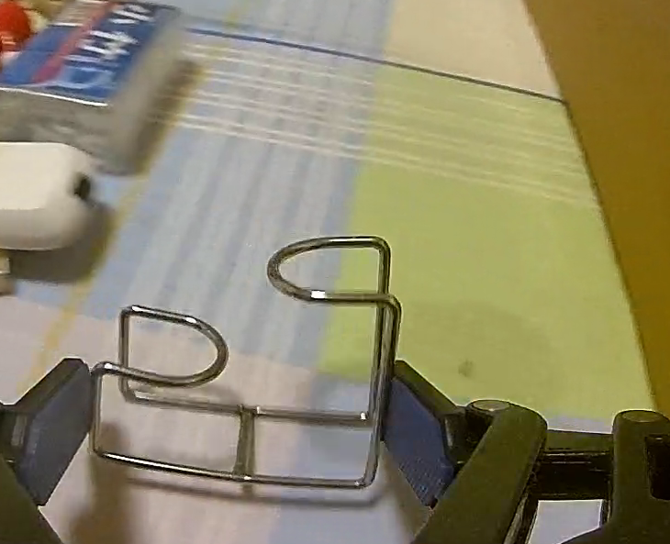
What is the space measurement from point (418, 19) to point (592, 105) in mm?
115

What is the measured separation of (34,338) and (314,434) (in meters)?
0.09

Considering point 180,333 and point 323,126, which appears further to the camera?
point 323,126

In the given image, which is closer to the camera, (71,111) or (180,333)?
(180,333)

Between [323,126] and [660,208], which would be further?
[323,126]

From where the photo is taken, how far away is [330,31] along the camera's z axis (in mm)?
324

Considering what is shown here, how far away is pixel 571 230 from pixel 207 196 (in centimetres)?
13.6

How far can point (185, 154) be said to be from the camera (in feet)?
0.82

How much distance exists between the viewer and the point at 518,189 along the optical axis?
263 mm

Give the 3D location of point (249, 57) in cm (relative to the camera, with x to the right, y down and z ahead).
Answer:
(-3.8, -9.7, 30.0)

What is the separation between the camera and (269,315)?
0.675 ft

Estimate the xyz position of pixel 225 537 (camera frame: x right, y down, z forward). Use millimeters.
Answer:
(-25, 65, 158)

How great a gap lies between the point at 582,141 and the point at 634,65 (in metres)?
0.06

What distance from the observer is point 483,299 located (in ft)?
0.73

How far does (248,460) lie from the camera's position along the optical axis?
0.17m

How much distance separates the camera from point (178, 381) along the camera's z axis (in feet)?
0.60

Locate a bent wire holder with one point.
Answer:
[248,446]

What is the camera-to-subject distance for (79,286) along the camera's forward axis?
202mm
